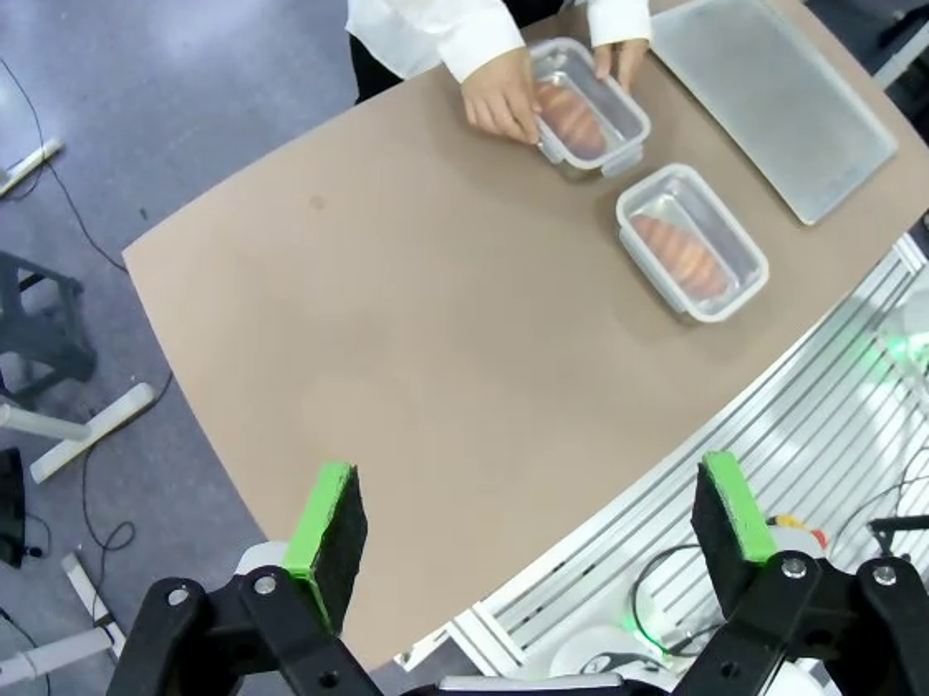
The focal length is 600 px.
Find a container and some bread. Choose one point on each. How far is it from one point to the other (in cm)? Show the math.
Container: at (679, 232), depth ≈ 74.6 cm
Bread: at (693, 265), depth ≈ 72.0 cm
Difference across the image ≈ 4.5 cm
Depth difference = 74.6 - 72.0 = 2.6 cm
Distance = √(difference across the image² + depth difference²) = √(4.5² + 2.6²) = 5.2 cm
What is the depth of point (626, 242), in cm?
71.1
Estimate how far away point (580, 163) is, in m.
0.721
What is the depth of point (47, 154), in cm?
148.8
